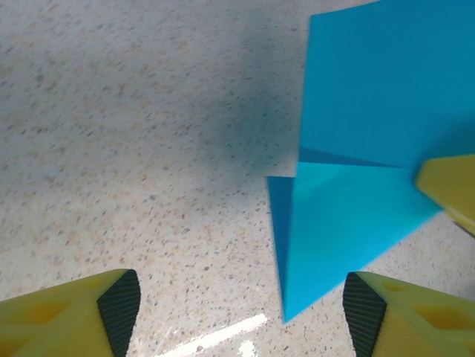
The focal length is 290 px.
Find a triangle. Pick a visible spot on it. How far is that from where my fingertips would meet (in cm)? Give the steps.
Where the fingertips would meet: at (241, 284), depth ≈ 9.3 cm
Triangle: at (352, 212), depth ≈ 15.4 cm
Forward = object depth − fingertip depth = 15.4 − 9.3 = 6.1 cm
Right of the fingertips ≈ 6.0 cm
Down from the fingertips ≈ -1.6 cm
Distance = √(forward² + right² + down²) = √(6.1² + 6.0² + (-1.6)²) = 8.7 cm
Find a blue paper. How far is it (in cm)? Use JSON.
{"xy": [390, 85], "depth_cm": 15.2}
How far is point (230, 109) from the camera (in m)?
0.27
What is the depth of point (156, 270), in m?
0.23
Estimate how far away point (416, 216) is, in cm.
14.5
